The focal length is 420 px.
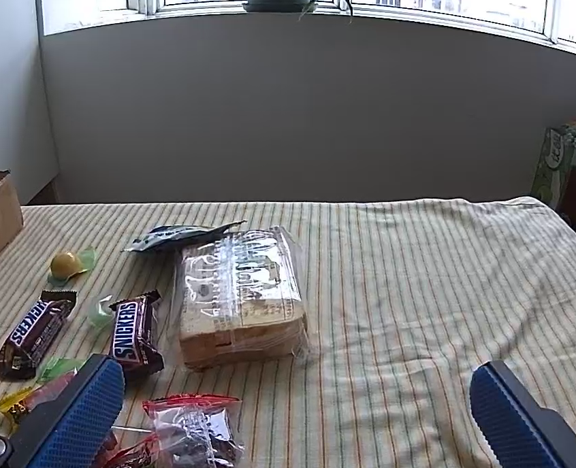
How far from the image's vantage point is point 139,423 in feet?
0.68

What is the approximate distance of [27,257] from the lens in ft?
1.13

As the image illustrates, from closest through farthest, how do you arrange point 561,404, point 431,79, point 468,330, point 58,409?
point 58,409 < point 561,404 < point 468,330 < point 431,79

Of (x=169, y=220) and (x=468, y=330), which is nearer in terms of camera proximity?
(x=468, y=330)

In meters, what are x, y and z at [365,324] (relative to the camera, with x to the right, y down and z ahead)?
(0.054, 0.063, 0.285)

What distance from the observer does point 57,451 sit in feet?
0.22

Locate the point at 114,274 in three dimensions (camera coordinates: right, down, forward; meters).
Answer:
(-0.146, 0.034, 0.330)

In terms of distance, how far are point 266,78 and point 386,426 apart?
69.4 centimetres

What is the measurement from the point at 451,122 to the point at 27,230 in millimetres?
781

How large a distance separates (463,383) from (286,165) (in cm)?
67.8

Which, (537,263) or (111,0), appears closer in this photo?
(537,263)

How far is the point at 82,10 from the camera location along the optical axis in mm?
842

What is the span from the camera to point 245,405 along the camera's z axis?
8.83 inches

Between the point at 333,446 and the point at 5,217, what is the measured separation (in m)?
0.37

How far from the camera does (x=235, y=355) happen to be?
24.7 cm

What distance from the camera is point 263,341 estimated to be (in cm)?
24.1

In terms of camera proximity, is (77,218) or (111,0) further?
(111,0)

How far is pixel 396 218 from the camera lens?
1.349 feet

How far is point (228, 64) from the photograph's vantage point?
0.75 metres

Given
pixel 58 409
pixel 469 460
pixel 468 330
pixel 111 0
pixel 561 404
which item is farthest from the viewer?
pixel 111 0

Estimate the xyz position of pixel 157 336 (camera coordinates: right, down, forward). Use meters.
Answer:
(-0.087, 0.068, 0.265)

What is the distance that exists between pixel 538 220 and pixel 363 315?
25.3cm

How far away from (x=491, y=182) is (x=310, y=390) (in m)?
0.81
